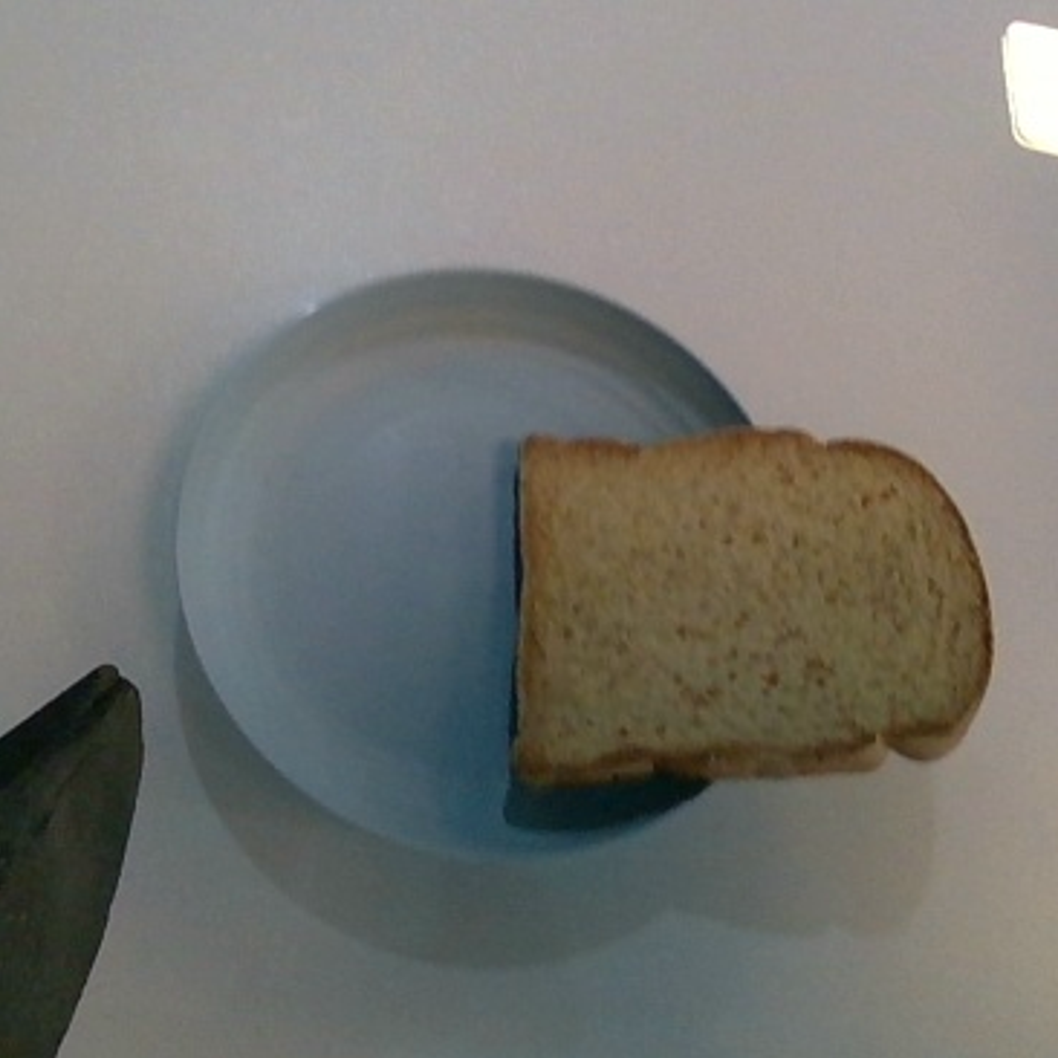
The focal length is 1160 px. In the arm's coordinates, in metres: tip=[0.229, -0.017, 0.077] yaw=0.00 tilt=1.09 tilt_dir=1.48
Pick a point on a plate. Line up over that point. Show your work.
Plate: pixel (348, 533)
Spot straight below the gripper: (358, 1032)
Gap right in the picture ≈ -0.015 m
Gap up in the picture ≈ 0.147 m
Picture right, in the arm's axes = (cos(yaw), sin(yaw)) = (cos(0.00), sin(0.00)) = (1.000, 0.000)
Picture up, in the arm's axes = (-sin(yaw), cos(yaw)) = (0.000, 1.000)
Move = gap right · picture right + gap up · picture up = -0.015 · (1.000, 0.000) + 0.147 · (0.000, 1.000) = (-0.015, 0.147) m
New position = tip + move = (0.229, -0.017) + (-0.015, 0.147) = (0.214, 0.130) m
Length of the move = √((-0.015)² + 0.147²) = 0.148 m
Lined up before the move (within 0.02 m)? 0.148 ≥ 0.02, so no
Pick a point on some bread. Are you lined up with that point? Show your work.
Bread: pixel (753, 602)
Spot straight below the gripper: (358, 1032)
Gap right in the picture ≈ 0.107 m
Gap up in the picture ≈ 0.117 m
Picture right, in the arm's axes = (cos(yaw), sin(yaw)) = (cos(0.00), sin(0.00)) = (1.000, 0.000)
Picture up, in the arm's axes = (-sin(yaw), cos(yaw)) = (0.000, 1.000)
Move = gap right · picture right + gap up · picture up = 0.107 · (1.000, 0.000) + 0.117 · (0.000, 1.000) = (0.107, 0.117) m
New position = tip + move = (0.229, -0.017) + (0.107, 0.117) = (0.336, 0.100) m
Length of the move = √(0.107² + 0.117²) = 0.159 m
Lined up (within 0.02 m)? 0.159 ≥ 0.02, so no
